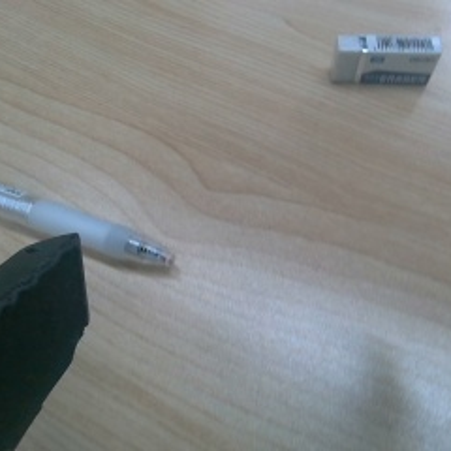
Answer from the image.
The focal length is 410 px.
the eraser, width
1.9 cm

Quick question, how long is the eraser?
4.3 cm

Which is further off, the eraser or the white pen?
The eraser

